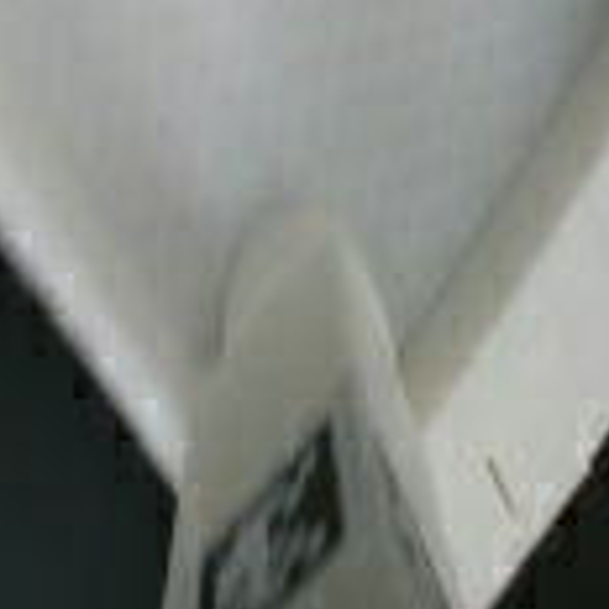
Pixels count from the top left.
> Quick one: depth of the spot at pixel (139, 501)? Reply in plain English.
19.2 centimeters or so.
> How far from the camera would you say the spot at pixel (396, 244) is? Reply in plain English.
Depth: 18.0 centimeters.
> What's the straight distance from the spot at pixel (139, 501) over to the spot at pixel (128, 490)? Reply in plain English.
Somewhere around 0.3 centimeters.
